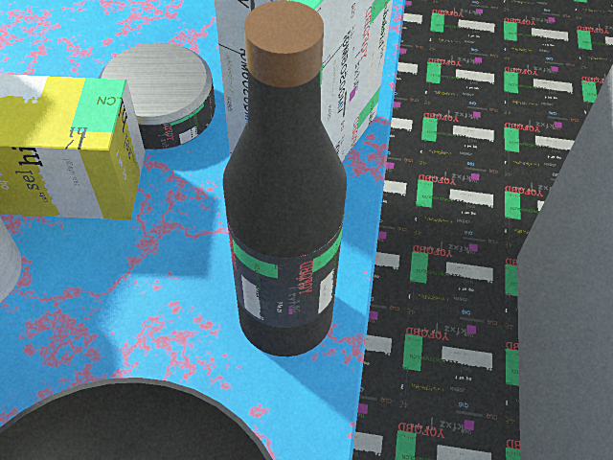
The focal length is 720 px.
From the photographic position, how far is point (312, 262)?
1.172 feet

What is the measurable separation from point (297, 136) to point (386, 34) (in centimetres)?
22.0

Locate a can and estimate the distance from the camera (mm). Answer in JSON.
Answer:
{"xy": [166, 92], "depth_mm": 519}

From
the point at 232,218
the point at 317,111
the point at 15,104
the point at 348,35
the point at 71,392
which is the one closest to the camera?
the point at 317,111

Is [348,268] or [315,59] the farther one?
[348,268]

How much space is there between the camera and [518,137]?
70.16 inches

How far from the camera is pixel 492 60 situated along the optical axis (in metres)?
1.936

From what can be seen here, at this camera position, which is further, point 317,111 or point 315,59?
point 317,111

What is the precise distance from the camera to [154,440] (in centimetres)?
39.6

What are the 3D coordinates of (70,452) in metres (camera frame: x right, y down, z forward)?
(-0.128, 0.121, 0.390)

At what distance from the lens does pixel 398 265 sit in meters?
1.564

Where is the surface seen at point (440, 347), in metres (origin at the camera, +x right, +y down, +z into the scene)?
(0.272, 0.239, 1.457)

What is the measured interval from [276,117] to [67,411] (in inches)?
8.18

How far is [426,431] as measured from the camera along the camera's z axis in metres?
1.358

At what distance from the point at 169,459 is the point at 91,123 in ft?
0.684

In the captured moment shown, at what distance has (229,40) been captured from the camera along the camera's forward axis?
0.411 m

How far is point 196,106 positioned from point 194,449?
0.800ft

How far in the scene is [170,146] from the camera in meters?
0.528
